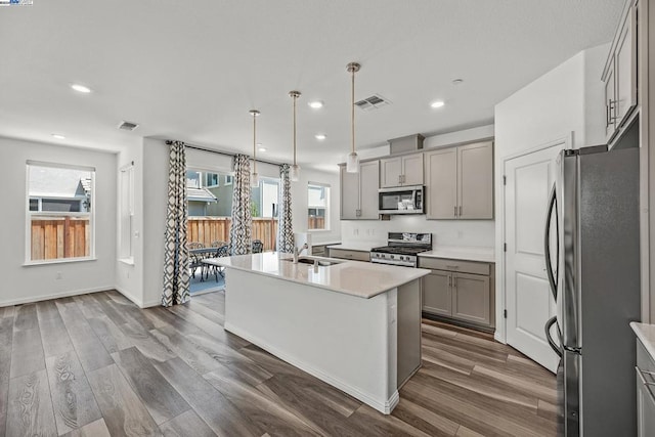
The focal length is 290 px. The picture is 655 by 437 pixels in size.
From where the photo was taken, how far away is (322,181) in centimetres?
722

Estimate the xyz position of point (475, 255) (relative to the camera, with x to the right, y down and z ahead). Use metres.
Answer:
(1.92, 0.48, 3.73)

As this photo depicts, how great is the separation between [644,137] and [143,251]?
5.45m

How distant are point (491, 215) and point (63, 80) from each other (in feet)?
15.6

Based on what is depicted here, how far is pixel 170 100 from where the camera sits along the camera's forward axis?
309 cm

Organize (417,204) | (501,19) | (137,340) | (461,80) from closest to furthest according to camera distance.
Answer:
(501,19) → (461,80) → (137,340) → (417,204)

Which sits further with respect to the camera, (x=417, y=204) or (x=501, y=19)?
(x=417, y=204)

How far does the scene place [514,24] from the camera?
6.24 ft

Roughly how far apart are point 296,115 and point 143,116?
1.87 metres

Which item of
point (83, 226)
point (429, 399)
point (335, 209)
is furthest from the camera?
point (335, 209)

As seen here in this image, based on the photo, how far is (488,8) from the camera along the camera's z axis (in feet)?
5.79

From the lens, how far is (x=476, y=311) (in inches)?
136

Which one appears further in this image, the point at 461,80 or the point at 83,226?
the point at 83,226

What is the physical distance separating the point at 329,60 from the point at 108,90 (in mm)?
2204

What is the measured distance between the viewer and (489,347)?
304 cm

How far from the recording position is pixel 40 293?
4762 mm

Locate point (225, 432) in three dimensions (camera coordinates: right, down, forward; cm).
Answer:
(-67, 141, 190)

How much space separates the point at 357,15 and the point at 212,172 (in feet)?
13.8

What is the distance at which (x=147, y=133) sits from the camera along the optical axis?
426 cm

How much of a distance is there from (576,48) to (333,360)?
3.10 metres

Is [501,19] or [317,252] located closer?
[501,19]

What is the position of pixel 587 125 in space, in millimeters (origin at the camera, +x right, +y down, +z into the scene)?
(2015, -720, 2225)

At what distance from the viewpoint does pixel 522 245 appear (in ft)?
9.41
